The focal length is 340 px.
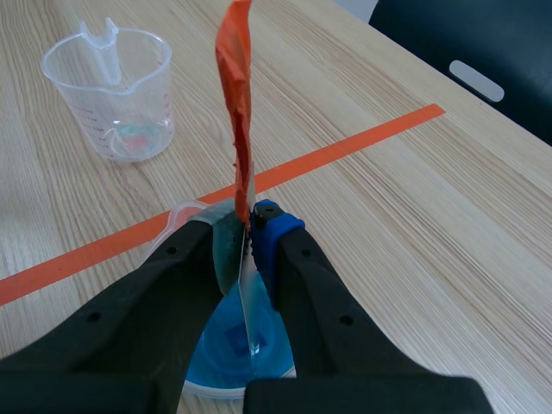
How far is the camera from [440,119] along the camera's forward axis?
15.19 inches

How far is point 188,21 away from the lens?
47.2 cm

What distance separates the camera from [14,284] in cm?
23.4

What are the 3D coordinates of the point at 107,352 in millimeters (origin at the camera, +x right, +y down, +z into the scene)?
(-31, 26, 59)

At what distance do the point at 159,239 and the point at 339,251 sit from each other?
14.3 centimetres

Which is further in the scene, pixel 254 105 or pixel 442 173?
pixel 254 105

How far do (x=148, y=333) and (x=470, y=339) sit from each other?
0.796 feet

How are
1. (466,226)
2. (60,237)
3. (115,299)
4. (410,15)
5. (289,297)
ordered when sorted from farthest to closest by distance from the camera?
(410,15)
(466,226)
(60,237)
(289,297)
(115,299)

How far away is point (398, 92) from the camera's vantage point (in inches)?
16.18

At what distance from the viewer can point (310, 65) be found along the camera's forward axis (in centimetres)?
43.1

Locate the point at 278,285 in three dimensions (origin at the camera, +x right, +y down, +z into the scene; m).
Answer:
(-0.001, 0.024, 0.102)

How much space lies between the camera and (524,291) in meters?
0.27

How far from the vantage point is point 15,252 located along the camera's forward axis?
249mm

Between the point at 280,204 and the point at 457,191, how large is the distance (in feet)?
0.56

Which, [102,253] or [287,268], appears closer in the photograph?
[287,268]

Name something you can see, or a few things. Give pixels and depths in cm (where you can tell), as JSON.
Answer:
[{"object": "plate", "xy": [246, 285]}, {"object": "blue solution", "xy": [226, 357], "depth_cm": 20.7}]

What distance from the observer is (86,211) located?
274 millimetres

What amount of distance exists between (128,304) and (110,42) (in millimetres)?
295
